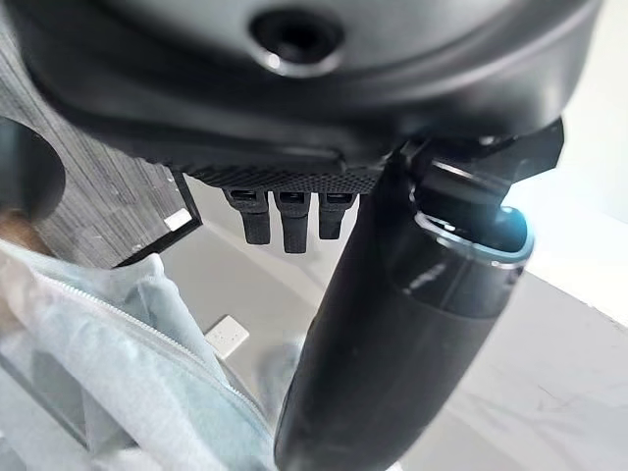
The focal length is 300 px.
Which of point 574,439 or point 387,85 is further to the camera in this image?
point 574,439

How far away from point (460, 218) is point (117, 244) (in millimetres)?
1013

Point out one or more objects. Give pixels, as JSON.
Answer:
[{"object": "garment", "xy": [118, 373]}]

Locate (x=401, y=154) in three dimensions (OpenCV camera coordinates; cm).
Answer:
(1.7, -2.1, 6.8)

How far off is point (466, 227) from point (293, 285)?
0.802 metres

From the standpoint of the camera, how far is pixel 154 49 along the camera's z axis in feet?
0.145

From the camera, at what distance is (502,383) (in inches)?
21.28

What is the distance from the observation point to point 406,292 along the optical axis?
0.070 meters

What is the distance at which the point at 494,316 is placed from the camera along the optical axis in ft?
0.236

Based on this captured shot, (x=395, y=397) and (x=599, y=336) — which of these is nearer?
(x=395, y=397)

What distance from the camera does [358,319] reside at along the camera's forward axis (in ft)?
0.255

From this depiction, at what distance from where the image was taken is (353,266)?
0.260 feet

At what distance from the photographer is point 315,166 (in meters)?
0.073

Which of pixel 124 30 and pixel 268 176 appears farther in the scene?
pixel 268 176

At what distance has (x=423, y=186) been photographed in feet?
0.223

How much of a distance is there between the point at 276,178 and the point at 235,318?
2.534 feet

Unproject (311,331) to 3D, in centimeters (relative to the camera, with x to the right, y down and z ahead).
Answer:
(-0.6, 3.0, 10.6)
